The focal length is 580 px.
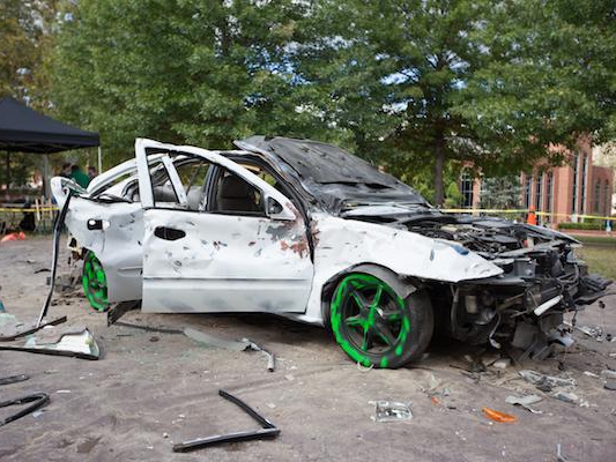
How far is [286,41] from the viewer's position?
49.2 ft

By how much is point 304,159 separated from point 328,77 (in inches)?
410

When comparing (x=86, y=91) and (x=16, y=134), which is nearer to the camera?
(x=16, y=134)

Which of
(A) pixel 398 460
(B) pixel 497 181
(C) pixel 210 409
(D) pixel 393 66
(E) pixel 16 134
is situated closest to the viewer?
(A) pixel 398 460

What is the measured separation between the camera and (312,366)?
14.2ft

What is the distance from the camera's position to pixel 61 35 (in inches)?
834

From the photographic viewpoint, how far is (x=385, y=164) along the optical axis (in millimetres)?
19004

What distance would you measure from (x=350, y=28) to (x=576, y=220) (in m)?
27.3

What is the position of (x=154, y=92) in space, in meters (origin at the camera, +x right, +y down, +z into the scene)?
(-3.84, -3.45, 14.45)

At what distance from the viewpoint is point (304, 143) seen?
18.7 feet

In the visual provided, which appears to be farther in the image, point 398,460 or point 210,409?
point 210,409

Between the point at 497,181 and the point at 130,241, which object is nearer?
the point at 130,241

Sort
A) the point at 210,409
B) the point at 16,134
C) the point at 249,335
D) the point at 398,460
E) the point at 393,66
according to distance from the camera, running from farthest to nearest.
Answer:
the point at 393,66, the point at 16,134, the point at 249,335, the point at 210,409, the point at 398,460

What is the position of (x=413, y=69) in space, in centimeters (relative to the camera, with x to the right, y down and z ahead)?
(316, -485, 1756)

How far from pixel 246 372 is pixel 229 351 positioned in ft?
1.83

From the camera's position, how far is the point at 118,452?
2.89 m

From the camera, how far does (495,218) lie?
5.33 metres

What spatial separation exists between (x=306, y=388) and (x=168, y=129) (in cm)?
1325

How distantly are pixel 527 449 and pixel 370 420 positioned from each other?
84cm

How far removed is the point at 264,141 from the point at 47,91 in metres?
24.4

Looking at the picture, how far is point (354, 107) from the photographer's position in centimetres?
1512

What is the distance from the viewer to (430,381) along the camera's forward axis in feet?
13.1

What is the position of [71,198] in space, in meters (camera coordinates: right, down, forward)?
(-2.21, -0.31, 5.38)
